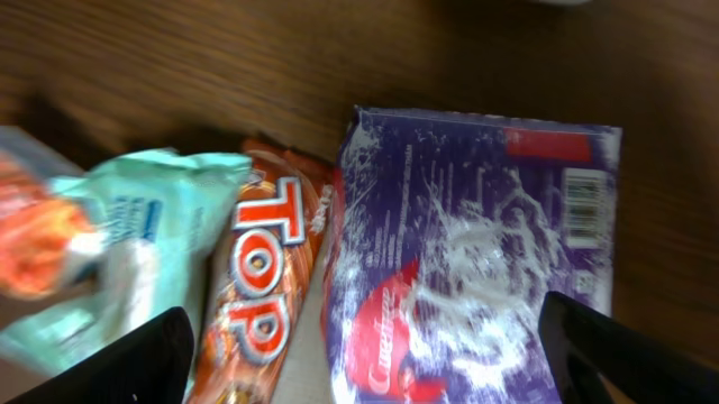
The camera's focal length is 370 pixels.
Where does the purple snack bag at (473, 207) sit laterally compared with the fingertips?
right 4.7 cm
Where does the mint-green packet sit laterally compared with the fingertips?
left 8.4 cm
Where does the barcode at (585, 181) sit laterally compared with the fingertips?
right 9.5 cm
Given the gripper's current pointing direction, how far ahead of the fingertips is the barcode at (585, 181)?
7.0 cm
